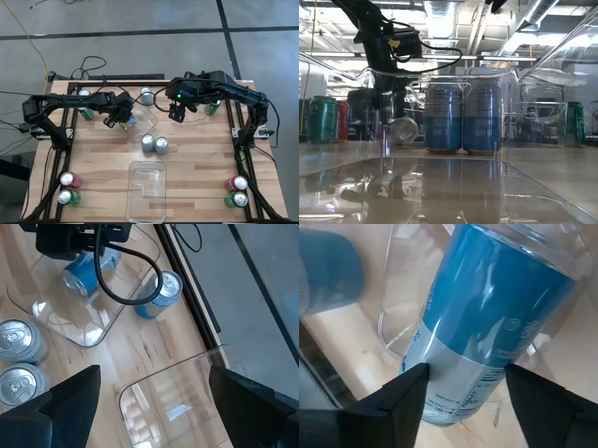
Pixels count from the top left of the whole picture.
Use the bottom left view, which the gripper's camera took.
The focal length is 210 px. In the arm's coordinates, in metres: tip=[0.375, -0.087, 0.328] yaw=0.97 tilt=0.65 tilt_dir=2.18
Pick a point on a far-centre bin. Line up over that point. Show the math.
Far-centre bin: pixel (77, 337)
Where the gripper would land: (98, 386)
Error right in the image ≈ -0.049 m
Error up in the image ≈ 0.098 m
Image right, in the arm's axes = (cos(yaw), sin(yaw)) = (cos(0.97), sin(0.97)) = (0.565, 0.825)
Image up, in the arm's axes = (-sin(yaw), cos(yaw)) = (-0.825, 0.565)
Move = error right × image right + error up × image up = -0.049 × (0.565, 0.825) + 0.098 × (-0.825, 0.565) = (-0.109, 0.015) m
New position = tip + move = (0.375, -0.087) + (-0.109, 0.015) = (0.266, -0.072) m
Length of the move = √((-0.109)² + 0.015²) = 0.110 m
Lined up already (within 0.02 m)? 0.110 ≥ 0.02, so no
